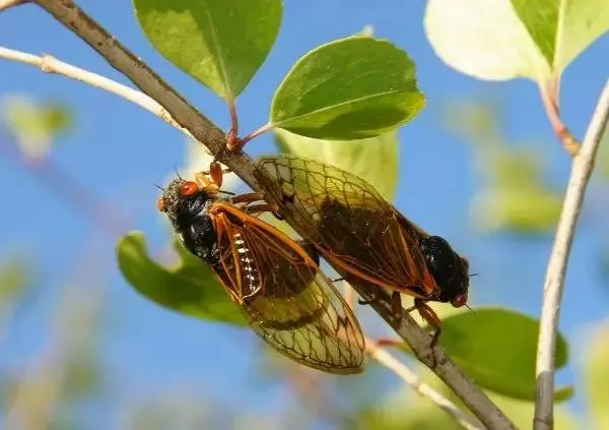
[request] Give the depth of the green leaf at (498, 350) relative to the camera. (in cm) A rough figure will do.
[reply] Depth: 22 centimetres.
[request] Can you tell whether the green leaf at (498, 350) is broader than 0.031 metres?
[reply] no
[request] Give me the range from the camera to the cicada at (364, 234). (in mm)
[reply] Its depth is about 207 millimetres.
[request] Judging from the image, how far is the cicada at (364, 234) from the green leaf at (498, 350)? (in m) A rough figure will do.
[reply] About 0.03 metres, straight-line.
